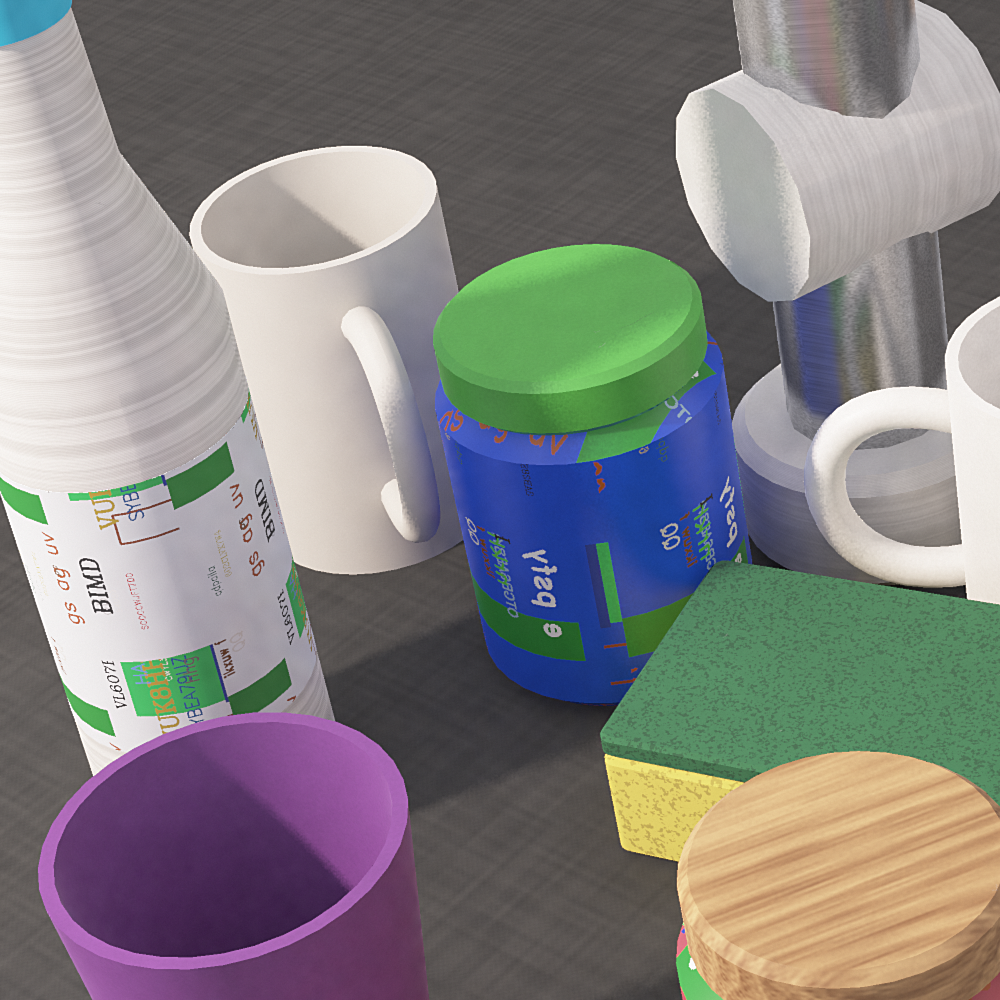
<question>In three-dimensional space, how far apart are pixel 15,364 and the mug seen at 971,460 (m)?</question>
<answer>0.220</answer>
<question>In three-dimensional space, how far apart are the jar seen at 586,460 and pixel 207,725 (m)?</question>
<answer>0.135</answer>
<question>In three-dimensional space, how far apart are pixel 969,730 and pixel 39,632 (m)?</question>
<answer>0.274</answer>
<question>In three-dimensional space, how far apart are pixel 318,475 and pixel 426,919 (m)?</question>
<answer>0.146</answer>
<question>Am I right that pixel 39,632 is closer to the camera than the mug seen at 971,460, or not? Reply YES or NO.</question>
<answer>NO</answer>
